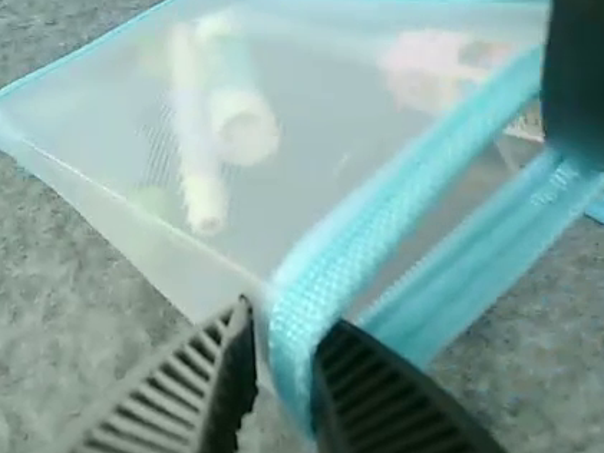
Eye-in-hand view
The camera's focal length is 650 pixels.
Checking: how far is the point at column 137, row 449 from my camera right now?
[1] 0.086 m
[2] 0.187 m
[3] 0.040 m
1
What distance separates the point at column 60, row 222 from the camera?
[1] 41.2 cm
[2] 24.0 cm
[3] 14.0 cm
2
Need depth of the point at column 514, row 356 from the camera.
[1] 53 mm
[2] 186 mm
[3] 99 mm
2
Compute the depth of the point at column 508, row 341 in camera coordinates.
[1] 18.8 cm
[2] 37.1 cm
1
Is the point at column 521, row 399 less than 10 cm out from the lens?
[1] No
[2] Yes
1
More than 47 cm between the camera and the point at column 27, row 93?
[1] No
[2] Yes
1
